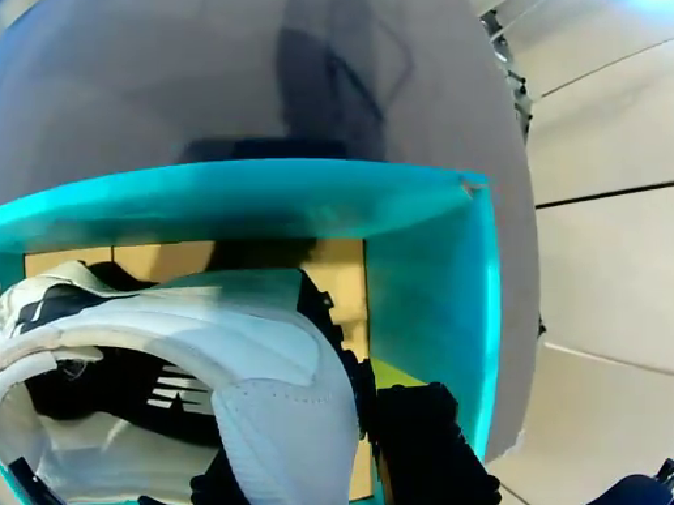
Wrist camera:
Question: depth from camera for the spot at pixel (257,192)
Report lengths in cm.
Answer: Maybe 8.4 cm.

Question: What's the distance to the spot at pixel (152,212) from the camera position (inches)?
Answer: About 3.5 in.

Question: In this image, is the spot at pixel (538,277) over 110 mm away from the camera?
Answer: Yep

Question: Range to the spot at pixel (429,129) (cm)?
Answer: Looks like 24.6 cm.

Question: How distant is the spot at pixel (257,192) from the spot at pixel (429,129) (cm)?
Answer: It comes to 22.5 cm.

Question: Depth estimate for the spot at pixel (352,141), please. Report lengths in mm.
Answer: 227 mm from the camera.

